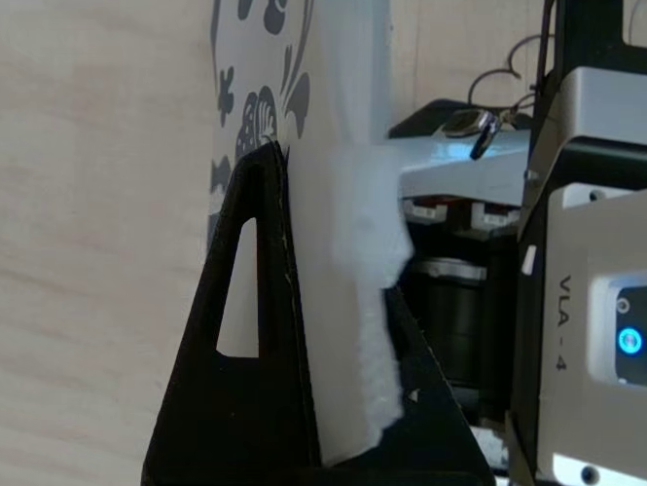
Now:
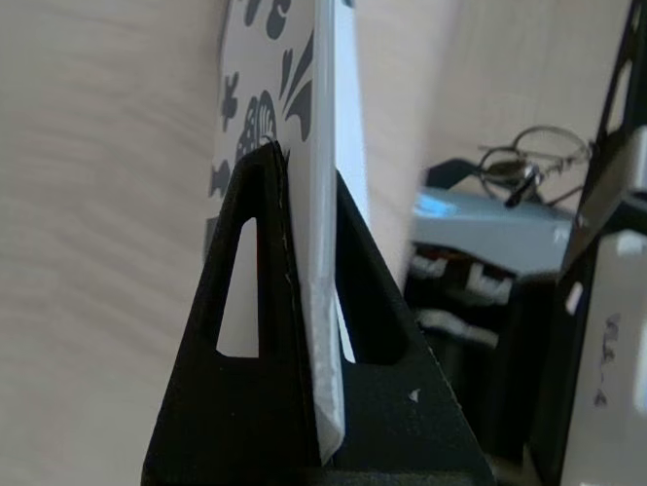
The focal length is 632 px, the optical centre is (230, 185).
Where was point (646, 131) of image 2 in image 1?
[579, 74]
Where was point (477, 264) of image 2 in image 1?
[477, 203]
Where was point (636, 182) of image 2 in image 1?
[576, 129]
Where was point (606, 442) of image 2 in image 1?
[573, 410]
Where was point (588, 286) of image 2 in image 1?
[541, 245]
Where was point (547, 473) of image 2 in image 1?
[525, 443]
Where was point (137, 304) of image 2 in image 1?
out of view
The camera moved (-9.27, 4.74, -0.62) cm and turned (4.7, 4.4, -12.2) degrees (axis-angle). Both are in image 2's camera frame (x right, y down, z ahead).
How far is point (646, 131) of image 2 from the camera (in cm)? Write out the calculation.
In image 1: (579, 74)
Lens distortion: small
With the camera's turn undone = (579, 74) rotated by (-4.7, -4.4, 12.2) degrees = (526, 197)
Shift in x = 526 - 646 = -120 px
Pixels from centre = 526 - 230 = 296 px
Depth = (focal length * move right - pixels from centre * move ahead) / shift = (632 * (-9.27) - 296 * (-0.62)) / (-120) = (-5858.64 - (-183.52)) / (-120) = -5675.12 / (-120) = 47.3 cm
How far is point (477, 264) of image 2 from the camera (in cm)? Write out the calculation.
In image 1: (477, 203)
Lens distortion: small
With the camera's turn undone = (477, 203) rotated by (-4.7, -4.4, 12.2) degrees = (410, 300)
Shift in x = 410 - 477 = -67 px
Pixels from centre = 410 - 230 = 180 px
Depth = (focal length * move right - pixels from centre * move ahead) / shift = (632 * (-9.27) - 180 * (-0.62)) / (-67) = (-5858.64 - (-111.6)) / (-67) = -5747.04 / (-67) = 85.8 cm
